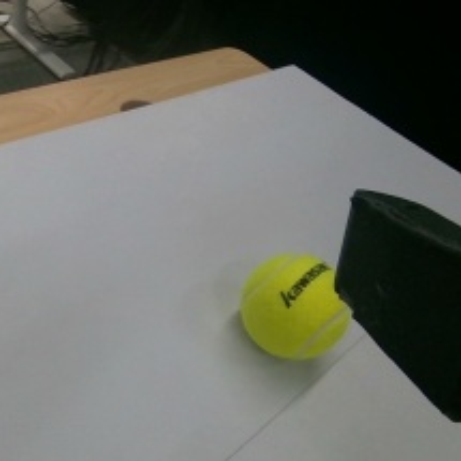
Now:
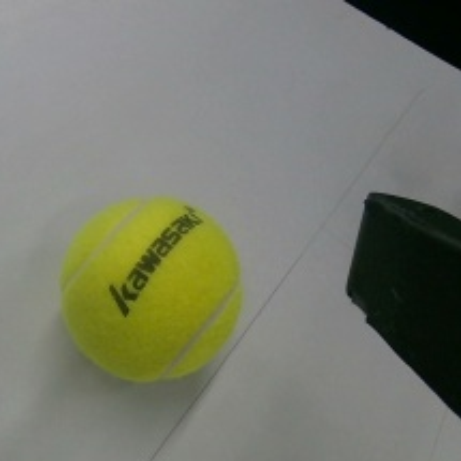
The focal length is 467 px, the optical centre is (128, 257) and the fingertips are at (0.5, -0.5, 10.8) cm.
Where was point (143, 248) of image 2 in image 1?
[300, 274]
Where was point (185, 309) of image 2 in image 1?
[321, 309]
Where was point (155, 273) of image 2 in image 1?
[306, 288]
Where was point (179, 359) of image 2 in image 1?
[313, 338]
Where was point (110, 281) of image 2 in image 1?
[281, 289]
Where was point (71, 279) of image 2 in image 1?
[255, 289]
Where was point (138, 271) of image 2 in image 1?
[297, 285]
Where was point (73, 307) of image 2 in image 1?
[254, 305]
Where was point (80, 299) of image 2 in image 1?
[260, 299]
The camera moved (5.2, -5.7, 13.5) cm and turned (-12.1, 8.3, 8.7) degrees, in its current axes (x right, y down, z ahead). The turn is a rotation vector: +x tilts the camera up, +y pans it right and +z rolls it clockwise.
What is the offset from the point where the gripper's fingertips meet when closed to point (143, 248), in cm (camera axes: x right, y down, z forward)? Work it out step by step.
Same point in image 1: (300, 274)
Lens distortion: small
With the camera's turn undone = (300, 274) rotated by (12.1, -8.3, -8.7) degrees = (222, 155)
Disparity in y = 155 − 248 = -93 px
Pixels from centre = 155 − 257 = -102 px
Depth = (focal length × move down − pixels from centre × move ahead) ÷ disparity = (467 × (-5.7) − (-102) × 13.5) ÷ (-93) = (-2661.9 − (-1377)) ÷ (-93) = -1284.9 ÷ (-93) = 13.8 cm
Right of the camera = (x − centre x) × depth ÷ focal length = (143 − 128) × 13.8 ÷ 467 = 0.4 cm
Down from the camera = (y − centre y) × depth ÷ focal length = (248 − 257) × 13.8 ÷ 467 = -0.3 cm
From the fingertips = (right, down, depth) − fingertips = (0.4, -0.3, 13.8) − (0.5, -0.5, 10.8) = (-0.1, 0.2, 3.0) cm
Would the fingertips close on that exact spot? no
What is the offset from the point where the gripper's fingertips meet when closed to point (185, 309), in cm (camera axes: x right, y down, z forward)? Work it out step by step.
Same point in image 1: (321, 309)
Lens distortion: small
With the camera's turn undone = (321, 309) rotated by (12.1, -8.3, -8.7) degrees = (245, 186)
Disparity in y = 186 − 309 = -123 px
Pixels from centre = 186 − 257 = -71 px
Depth = (focal length × move down − pixels from centre × move ahead) ÷ disparity = (467 × (-5.7) − (-71) × 13.5) ÷ (-123) = (-2661.9 − (-958.5)) ÷ (-123) = -1703.4 ÷ (-123) = 13.8 cm
Right of the camera = (x − centre x) × depth ÷ focal length = (185 − 128) × 13.8 ÷ 467 = 1.7 cm
Down from the camera = (y − centre y) × depth ÷ focal length = (309 − 257) × 13.8 ÷ 467 = 1.5 cm
From the fingertips = (right, down, depth) − fingertips = (1.7, 1.5, 13.8) − (0.5, -0.5, 10.8) = (1.2, 2.0, 3.0) cm
Would the fingertips close on that exact spot? no
